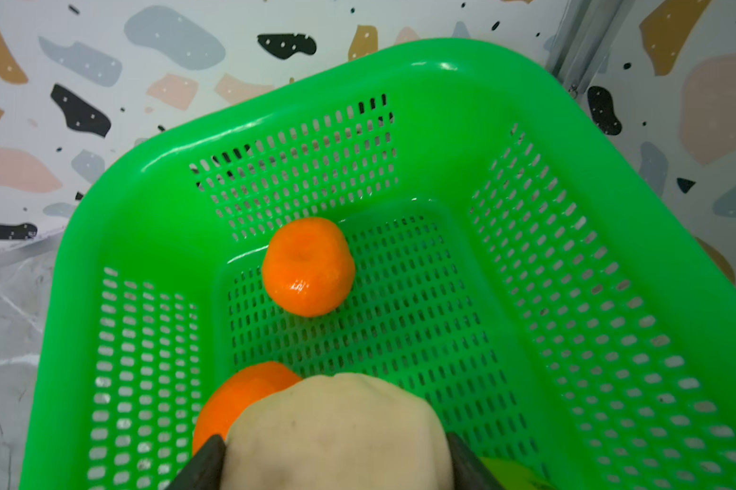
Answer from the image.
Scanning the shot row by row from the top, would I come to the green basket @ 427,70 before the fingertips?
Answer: yes
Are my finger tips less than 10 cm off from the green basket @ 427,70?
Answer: no
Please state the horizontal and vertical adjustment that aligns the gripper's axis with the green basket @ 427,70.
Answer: right: 5.1 cm and up: 10.1 cm
